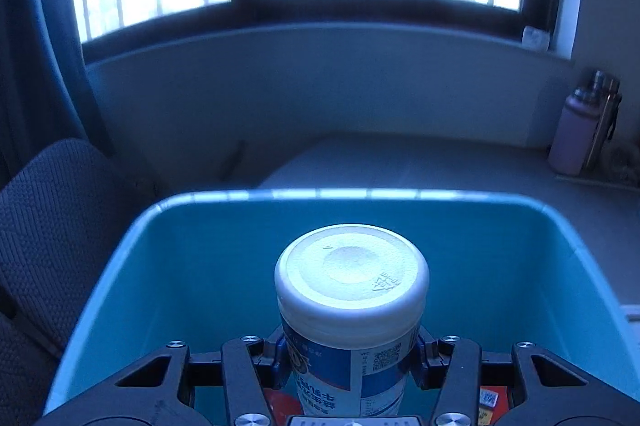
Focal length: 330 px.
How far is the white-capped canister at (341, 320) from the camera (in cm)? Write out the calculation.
True size ~ 4.1 cm
Endpoints: (283, 320), (419, 320)
Apparent size = 419 - 283 = 136 px
Depth = focal length * true size / apparent size = 330 * 4.1 / 136 = 9.9 cm
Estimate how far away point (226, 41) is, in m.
0.566
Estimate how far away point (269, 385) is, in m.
0.098
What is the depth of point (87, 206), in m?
0.505
